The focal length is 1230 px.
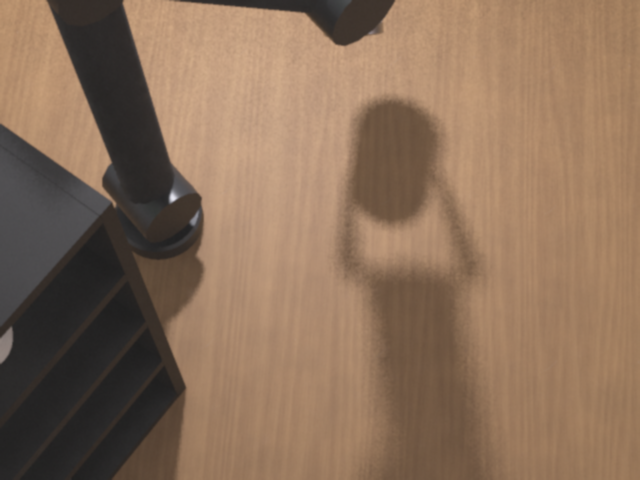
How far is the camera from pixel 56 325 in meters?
1.163

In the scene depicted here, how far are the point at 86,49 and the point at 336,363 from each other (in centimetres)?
57.2

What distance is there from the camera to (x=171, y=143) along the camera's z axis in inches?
67.64

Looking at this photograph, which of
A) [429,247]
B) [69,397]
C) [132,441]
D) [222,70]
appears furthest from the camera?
[222,70]

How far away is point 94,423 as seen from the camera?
140.4 centimetres

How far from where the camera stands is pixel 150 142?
1413mm

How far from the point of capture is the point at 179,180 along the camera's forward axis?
1.558 metres

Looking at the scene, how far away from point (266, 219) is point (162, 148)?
0.254 metres

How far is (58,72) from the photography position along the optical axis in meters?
1.767

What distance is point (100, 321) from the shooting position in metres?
1.309

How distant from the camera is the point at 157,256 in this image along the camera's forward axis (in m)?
1.633

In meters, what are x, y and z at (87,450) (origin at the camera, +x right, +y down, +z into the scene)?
(-0.263, 0.238, 1.392)

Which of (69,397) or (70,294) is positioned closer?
(70,294)

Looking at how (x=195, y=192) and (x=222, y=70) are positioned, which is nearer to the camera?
(x=195, y=192)

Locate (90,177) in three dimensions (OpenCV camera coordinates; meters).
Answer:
(-0.317, -0.086, 1.699)

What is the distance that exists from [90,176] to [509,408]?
64.9 centimetres

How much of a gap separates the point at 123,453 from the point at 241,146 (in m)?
0.457

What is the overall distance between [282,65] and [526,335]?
521 millimetres

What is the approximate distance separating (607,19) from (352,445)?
2.402 ft

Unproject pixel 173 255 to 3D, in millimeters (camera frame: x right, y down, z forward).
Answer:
(-195, 21, 1640)

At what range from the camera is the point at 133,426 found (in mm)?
1542

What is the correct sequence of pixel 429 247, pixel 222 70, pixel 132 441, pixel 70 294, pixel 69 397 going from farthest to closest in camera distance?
pixel 222 70, pixel 429 247, pixel 132 441, pixel 69 397, pixel 70 294
